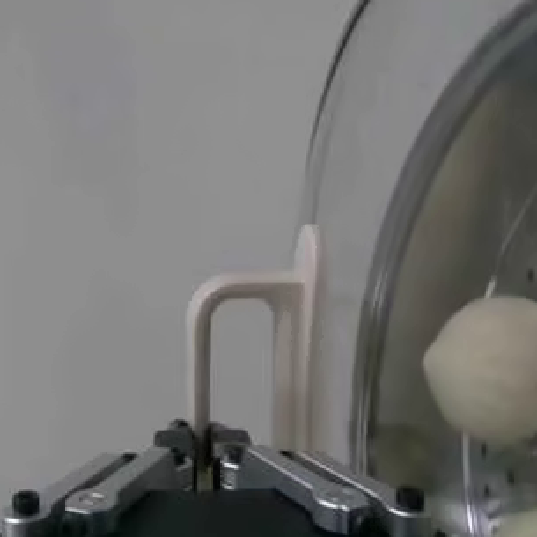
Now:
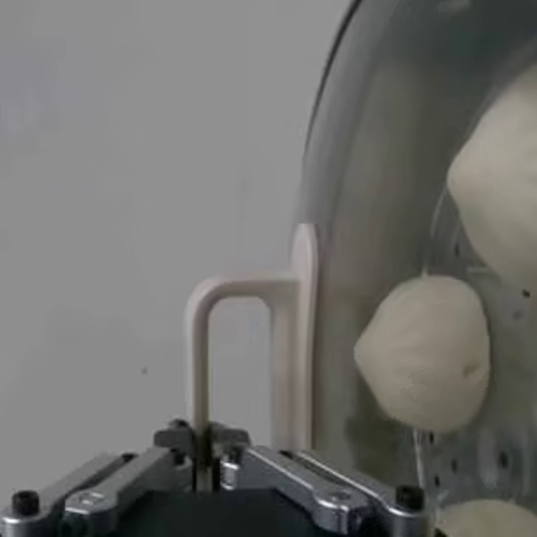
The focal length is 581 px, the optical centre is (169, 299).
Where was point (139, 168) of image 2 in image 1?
[205, 171]
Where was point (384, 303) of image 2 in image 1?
[454, 318]
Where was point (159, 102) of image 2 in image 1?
[231, 111]
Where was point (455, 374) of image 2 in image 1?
[530, 388]
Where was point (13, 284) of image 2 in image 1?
[70, 270]
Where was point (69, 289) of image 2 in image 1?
[124, 281]
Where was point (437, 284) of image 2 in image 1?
[513, 303]
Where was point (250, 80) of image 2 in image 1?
[320, 98]
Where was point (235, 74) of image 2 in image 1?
[306, 92]
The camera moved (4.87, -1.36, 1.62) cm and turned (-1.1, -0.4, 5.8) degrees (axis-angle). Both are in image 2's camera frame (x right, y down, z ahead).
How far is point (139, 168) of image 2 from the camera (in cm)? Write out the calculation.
In image 1: (205, 171)
Lens distortion: small
With the camera's turn undone = (205, 171) rotated by (1.1, 0.4, -5.8) degrees = (195, 156)
Disparity in x = 195 - 139 = 56 px
Pixels from centre = 195 - 169 = 26 px
Depth = (focal length · move right - pixels from centre · move ahead) / disparity = (581 · 4.87 - 26 · 1.62) / 56 = (2829.47 - 42.12) / 56 = 2787.35 / 56 = 49.8 cm
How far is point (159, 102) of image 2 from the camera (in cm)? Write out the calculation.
In image 1: (231, 111)
Lens distortion: small
With the camera's turn undone = (231, 111) rotated by (1.1, 0.4, -5.8) degrees = (215, 93)
Disparity in x = 215 - 159 = 56 px
Pixels from centre = 215 - 169 = 46 px
Depth = (focal length · move right - pixels from centre · move ahead) / disparity = (581 · 4.87 - 46 · 1.62) / 56 = (2829.47 - 74.52) / 56 = 2754.95 / 56 = 49.2 cm
